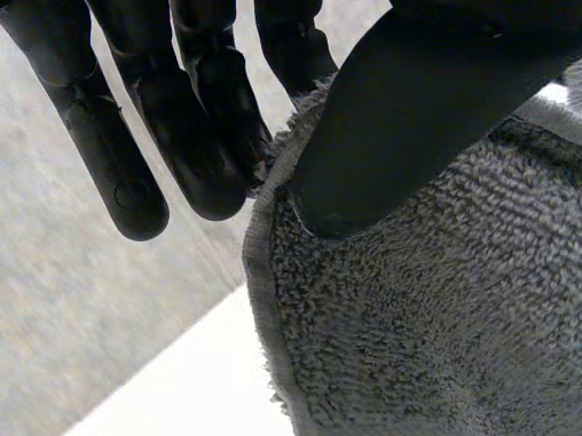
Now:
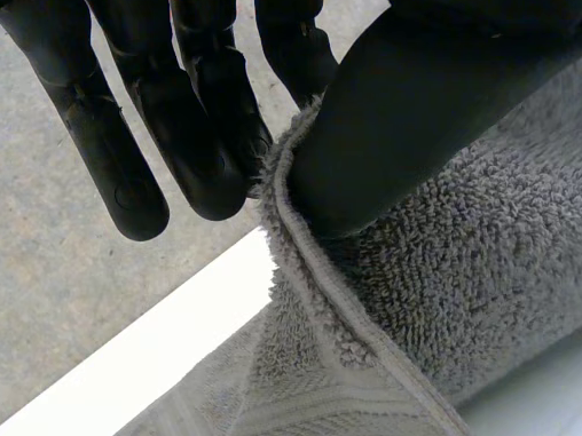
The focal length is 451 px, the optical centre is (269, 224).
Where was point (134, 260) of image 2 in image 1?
[123, 329]
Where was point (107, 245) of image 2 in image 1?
[98, 318]
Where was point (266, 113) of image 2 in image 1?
hidden
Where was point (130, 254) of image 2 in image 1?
[118, 324]
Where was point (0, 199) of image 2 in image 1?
[4, 283]
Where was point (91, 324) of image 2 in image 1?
[84, 390]
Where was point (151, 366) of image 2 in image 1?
[144, 430]
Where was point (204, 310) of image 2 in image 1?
[188, 376]
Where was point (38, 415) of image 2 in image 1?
out of view
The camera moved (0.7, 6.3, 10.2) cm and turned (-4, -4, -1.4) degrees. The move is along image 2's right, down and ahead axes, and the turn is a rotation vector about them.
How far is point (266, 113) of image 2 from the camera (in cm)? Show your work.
In image 1: hidden, so can't triangulate
Depth: about 70.7 cm
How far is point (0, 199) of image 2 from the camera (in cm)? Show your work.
In image 1: (4, 283)
Lens distortion: small
With the camera's turn undone = (4, 283) rotated by (4, 4, 1.4) degrees = (45, 244)
Parallax in x = 45 - 0 = 45 px
Pixels from centre = 45 - 269 = -224 px
Depth = (focal length * move right - pixels from centre * move ahead) / parallax = (451 * 0.7 - (-224) * 10.2) / 45 = (315.7 - (-2284.8)) / 45 = 2600.5 / 45 = 57.8 cm
